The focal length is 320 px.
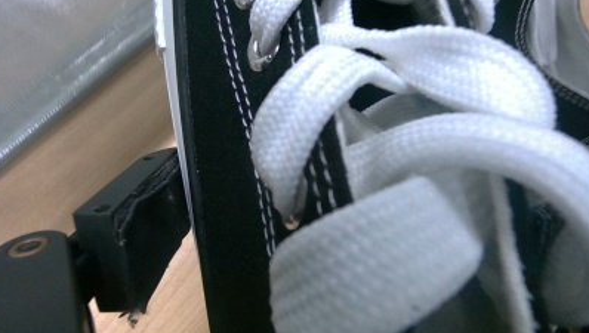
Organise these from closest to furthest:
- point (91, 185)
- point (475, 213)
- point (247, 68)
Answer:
point (475, 213) < point (247, 68) < point (91, 185)

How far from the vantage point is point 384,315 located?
4.9cm

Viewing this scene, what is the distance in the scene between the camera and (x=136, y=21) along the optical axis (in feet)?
0.719

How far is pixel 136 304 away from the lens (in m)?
0.072

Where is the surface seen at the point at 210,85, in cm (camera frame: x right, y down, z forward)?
(-2.1, -2.0, 8.0)

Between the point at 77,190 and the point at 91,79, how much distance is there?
0.071m

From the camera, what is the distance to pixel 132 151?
0.198 meters

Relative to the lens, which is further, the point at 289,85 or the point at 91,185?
the point at 91,185

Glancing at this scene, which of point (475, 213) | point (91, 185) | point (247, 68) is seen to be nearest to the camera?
point (475, 213)

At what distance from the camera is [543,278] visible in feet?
0.176

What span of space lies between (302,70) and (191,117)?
0.035 meters

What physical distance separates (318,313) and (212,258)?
3.9 centimetres

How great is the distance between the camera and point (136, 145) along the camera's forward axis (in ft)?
0.654

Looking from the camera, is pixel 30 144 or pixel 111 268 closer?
pixel 111 268

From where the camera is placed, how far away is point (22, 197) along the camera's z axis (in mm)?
184

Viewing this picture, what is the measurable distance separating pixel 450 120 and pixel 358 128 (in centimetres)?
1.6

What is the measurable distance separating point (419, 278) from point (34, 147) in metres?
0.227

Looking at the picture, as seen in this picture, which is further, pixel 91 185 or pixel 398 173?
pixel 91 185

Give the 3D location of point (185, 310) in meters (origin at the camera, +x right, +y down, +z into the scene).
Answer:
(-0.061, 0.080, 0.178)

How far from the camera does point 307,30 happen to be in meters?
0.065

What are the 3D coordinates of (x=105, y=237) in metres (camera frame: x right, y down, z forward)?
(-0.040, 0.015, 0.069)

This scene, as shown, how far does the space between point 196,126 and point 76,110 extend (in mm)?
165

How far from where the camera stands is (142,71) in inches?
8.38
